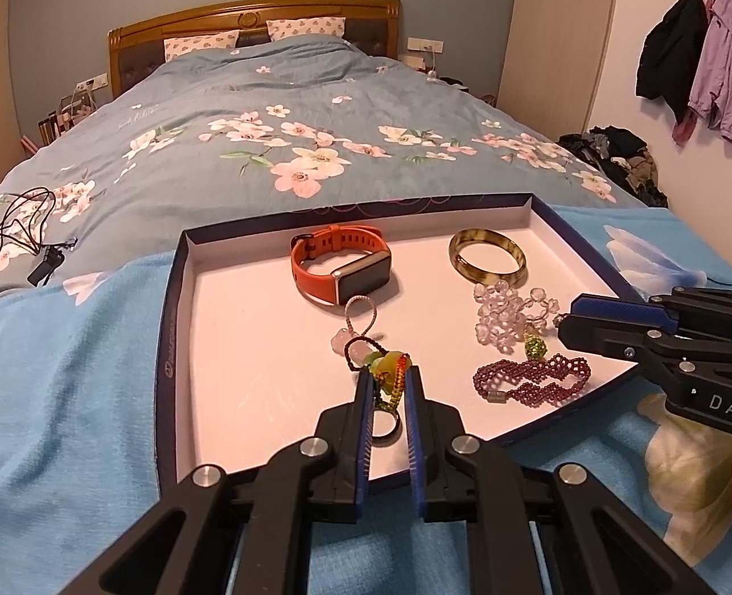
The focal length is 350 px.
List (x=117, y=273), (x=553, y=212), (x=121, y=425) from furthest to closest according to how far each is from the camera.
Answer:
(x=553, y=212), (x=117, y=273), (x=121, y=425)

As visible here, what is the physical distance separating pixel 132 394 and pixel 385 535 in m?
0.150

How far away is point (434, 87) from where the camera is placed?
1148mm

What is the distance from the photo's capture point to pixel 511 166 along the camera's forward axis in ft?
2.090

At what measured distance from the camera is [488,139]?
78.8 cm

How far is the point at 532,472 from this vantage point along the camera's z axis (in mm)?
72

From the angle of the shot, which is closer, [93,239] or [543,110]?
[93,239]

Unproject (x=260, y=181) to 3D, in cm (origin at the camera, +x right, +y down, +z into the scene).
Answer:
(-14.2, -15.3, 43.5)

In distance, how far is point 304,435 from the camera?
0.158 m

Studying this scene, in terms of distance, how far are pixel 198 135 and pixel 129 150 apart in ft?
0.770

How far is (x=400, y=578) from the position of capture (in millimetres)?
110

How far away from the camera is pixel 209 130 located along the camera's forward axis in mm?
553

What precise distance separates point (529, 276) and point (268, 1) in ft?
7.059

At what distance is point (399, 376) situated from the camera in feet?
0.417

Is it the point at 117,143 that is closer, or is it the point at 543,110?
the point at 117,143

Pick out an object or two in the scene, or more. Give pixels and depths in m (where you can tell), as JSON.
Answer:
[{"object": "purple bead bracelet", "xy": [531, 380]}, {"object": "yellow-green beaded charm", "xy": [391, 365], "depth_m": 0.130}, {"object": "blue bedspread", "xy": [58, 378]}]

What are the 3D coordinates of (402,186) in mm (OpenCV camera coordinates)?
(51, -158, 482)

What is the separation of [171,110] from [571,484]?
994 millimetres
